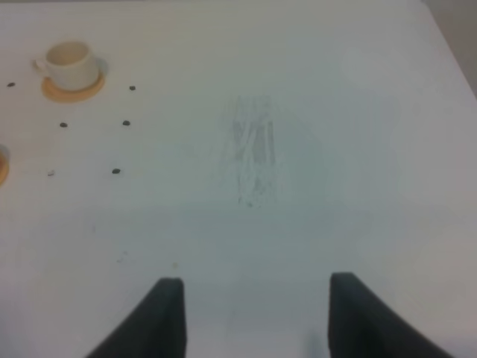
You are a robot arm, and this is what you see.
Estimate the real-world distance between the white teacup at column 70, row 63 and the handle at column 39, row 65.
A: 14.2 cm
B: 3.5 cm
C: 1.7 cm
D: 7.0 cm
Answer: B
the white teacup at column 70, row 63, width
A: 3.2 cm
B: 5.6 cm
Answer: B
